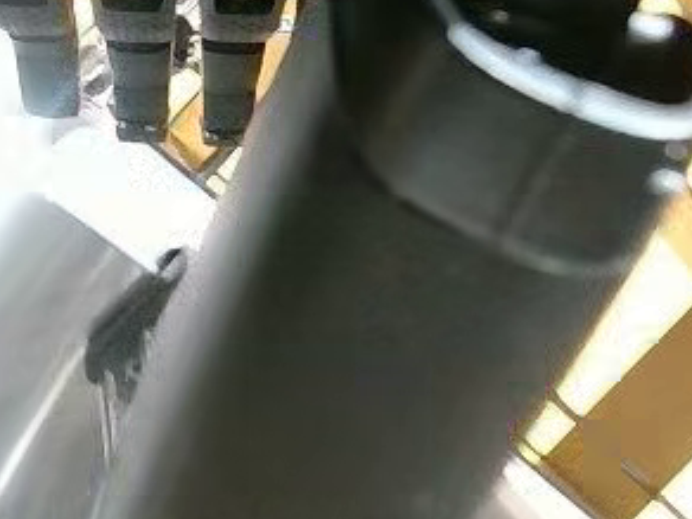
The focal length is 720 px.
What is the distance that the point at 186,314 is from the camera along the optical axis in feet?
0.25

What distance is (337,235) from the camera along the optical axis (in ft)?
0.20

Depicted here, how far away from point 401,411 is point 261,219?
22 millimetres

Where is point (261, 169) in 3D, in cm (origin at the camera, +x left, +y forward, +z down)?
(0.8, 6.6, -0.8)

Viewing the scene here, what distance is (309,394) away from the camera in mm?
70

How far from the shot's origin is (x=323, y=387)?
0.228 ft

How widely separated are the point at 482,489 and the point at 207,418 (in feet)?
0.09

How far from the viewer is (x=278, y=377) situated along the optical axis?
7.0 cm

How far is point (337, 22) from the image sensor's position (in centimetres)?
6.0

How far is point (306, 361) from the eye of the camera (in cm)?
6.8

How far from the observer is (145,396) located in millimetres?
86

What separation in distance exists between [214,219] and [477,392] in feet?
0.10

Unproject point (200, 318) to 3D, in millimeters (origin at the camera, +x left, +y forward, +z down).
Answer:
(15, 74, 6)

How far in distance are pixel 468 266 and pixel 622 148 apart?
0.048ft

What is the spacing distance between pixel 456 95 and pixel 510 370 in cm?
2.6

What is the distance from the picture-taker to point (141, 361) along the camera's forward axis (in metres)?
0.40

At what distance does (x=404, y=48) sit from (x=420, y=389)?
3.1cm

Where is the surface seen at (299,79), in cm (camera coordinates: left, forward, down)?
(0.4, 6.3, -1.6)
